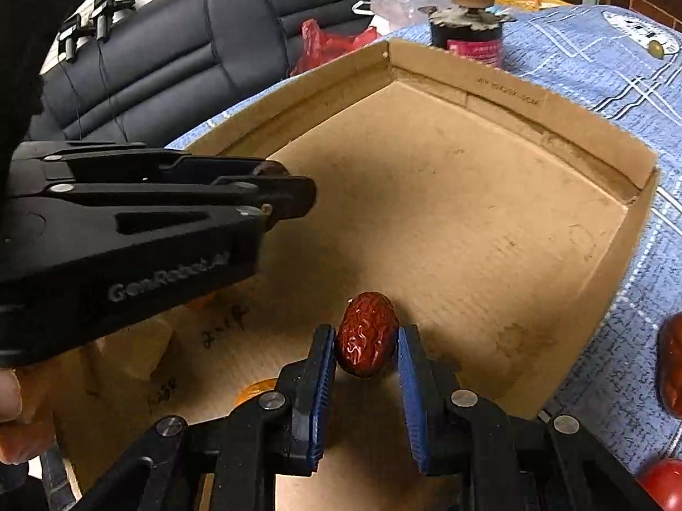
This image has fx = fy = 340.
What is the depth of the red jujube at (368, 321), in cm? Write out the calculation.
Real size: about 3.2 cm
Endpoints: (361, 378), (373, 291)
Size in pixels = sqrt((373 - 361)^2 + (378 - 291)^2) = 88 px
Distance from the camera = focal length * real size / size in pixels = 340 * 3.2 / 88 = 12.4 cm
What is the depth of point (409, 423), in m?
0.09
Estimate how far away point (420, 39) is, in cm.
27.2
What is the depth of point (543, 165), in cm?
17.6
